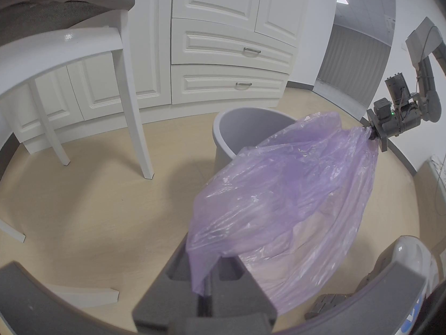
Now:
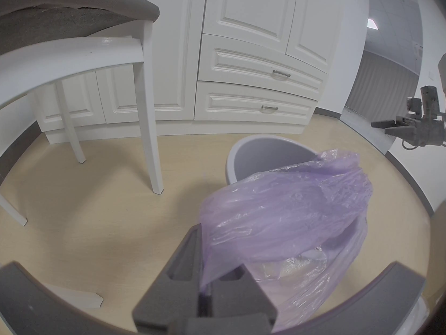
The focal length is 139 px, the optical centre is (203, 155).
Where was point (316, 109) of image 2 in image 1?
[288, 82]
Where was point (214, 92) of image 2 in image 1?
[188, 74]
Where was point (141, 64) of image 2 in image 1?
[121, 51]
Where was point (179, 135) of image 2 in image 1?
[159, 121]
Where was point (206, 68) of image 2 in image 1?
[179, 51]
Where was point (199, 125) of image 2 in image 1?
[177, 108]
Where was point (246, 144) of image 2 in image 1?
[227, 114]
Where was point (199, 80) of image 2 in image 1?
[172, 64]
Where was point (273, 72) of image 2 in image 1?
[243, 50]
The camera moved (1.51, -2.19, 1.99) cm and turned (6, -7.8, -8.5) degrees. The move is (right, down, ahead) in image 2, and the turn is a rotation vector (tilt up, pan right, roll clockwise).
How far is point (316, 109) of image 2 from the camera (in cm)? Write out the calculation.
Match in image 1: (288, 82)
Lens distortion: too large to triangulate
Estimated depth ≈ 144.1 cm
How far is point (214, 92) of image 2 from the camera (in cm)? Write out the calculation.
Match in image 1: (188, 74)
Lens distortion: too large to triangulate
Estimated depth ≈ 56.7 cm
